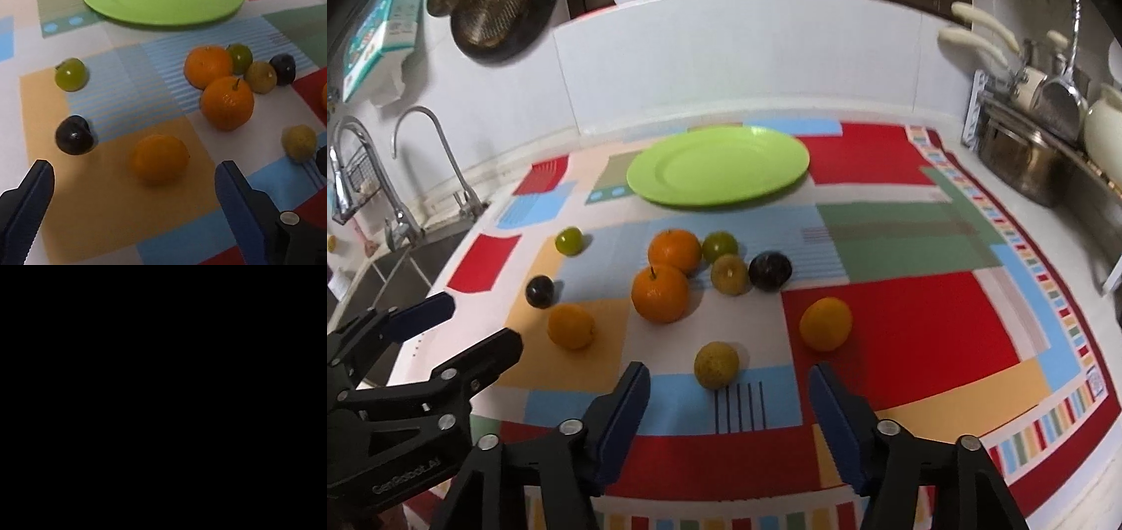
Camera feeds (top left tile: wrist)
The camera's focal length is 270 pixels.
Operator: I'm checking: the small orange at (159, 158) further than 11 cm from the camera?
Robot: yes
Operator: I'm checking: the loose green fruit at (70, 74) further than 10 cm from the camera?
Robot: yes
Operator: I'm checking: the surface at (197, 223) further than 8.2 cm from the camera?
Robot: yes
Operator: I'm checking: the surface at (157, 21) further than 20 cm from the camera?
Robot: yes
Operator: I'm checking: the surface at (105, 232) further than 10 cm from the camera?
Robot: yes
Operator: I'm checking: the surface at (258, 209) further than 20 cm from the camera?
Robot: no
